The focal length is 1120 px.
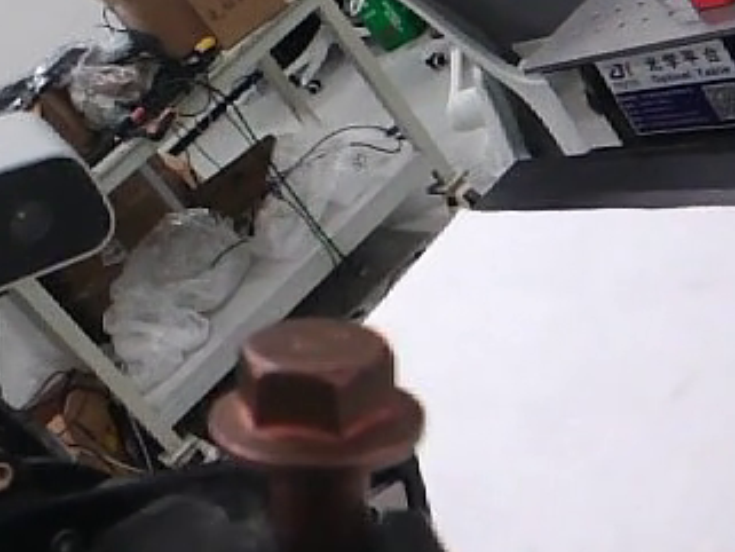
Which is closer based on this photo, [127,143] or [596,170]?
[596,170]

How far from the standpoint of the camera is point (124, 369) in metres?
2.607

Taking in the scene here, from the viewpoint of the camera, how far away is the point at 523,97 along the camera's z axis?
1.451 metres

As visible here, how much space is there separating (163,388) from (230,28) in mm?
825

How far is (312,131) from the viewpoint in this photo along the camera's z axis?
3.161 meters

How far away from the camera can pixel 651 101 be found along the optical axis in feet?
2.665

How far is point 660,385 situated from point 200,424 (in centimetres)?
207.3

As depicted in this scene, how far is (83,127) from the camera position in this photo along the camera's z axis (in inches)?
97.40

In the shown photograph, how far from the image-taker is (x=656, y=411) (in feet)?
1.805

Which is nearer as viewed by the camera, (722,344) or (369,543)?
(369,543)

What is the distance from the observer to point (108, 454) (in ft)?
8.325

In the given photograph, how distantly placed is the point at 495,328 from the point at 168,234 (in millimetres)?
2234

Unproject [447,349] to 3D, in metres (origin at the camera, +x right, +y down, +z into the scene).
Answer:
(0.051, 0.047, 0.725)

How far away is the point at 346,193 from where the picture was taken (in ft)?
8.925

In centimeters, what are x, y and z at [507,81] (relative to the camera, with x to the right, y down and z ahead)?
(17.9, -25.0, 144.9)

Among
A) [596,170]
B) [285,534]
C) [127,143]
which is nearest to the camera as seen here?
[285,534]

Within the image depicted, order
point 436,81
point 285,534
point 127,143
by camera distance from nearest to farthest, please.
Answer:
point 285,534 → point 127,143 → point 436,81

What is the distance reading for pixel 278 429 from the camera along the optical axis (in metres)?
0.102

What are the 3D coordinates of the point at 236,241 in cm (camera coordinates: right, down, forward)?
(-32.3, -8.5, 275.0)

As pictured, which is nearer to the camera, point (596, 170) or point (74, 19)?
point (596, 170)

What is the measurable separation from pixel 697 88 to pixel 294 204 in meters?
2.011

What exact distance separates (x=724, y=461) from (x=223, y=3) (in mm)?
2140

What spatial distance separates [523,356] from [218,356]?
76.16 inches
